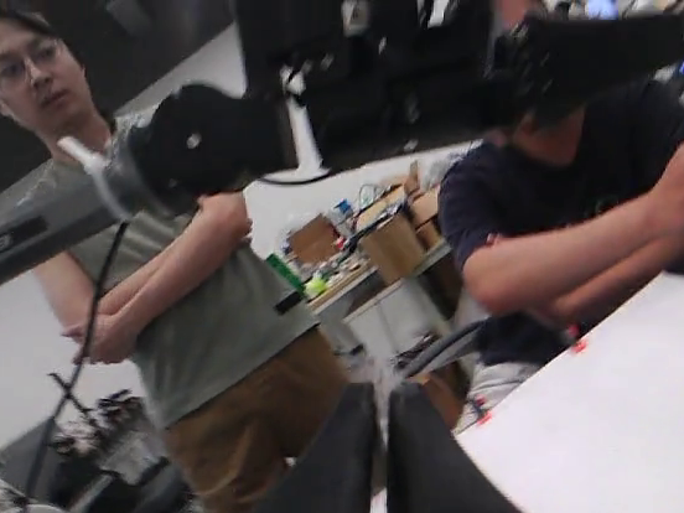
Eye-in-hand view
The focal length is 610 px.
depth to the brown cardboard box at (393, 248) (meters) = 1.94
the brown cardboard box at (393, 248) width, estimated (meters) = 0.17
